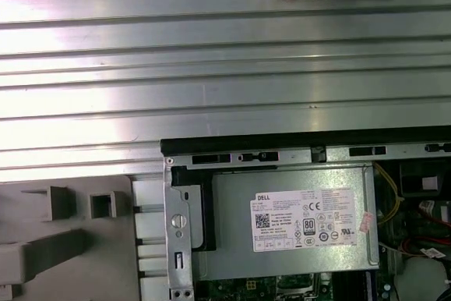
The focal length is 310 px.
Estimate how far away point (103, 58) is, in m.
0.39
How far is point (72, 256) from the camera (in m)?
0.35
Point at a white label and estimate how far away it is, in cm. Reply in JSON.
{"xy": [301, 219], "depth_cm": 22.6}
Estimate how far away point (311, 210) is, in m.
0.23
